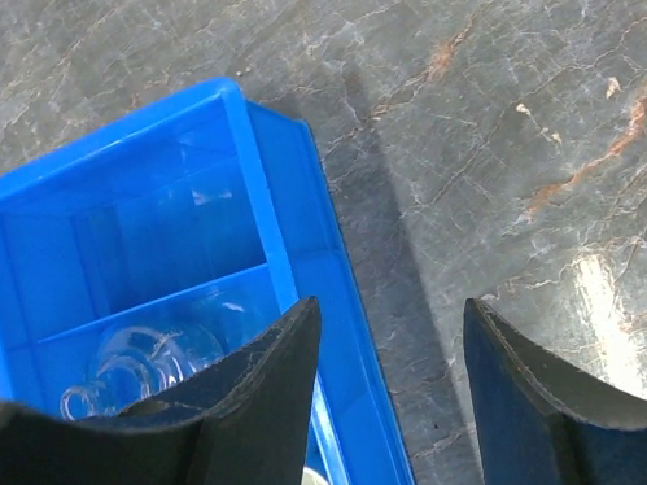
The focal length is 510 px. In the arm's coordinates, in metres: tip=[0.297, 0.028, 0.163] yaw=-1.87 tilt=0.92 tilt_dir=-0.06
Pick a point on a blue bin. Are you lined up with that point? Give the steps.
Blue bin: at (191, 208)
Spot straight below the gripper: (470, 278)
Offset right in the image ≈ -0.187 m
Offset up in the image ≈ 0.045 m
Image right, in the arm's axes = (cos(yaw), sin(yaw)) = (cos(-1.87), sin(-1.87)) = (-0.295, -0.956)
Image up, in the arm's axes = (-sin(yaw), cos(yaw)) = (0.956, -0.295)
Move = offset right · image right + offset up · image up = -0.187 · (-0.295, -0.956) + 0.045 · (0.956, -0.295) = (0.098, 0.165) m
Goal = tip + move = (0.297, 0.028) + (0.098, 0.165) = (0.395, 0.193) m
Distance to move = √(0.098² + 0.165²) = 0.192 m
Lined up (within 0.02 m)? 0.192 ≥ 0.02, so no
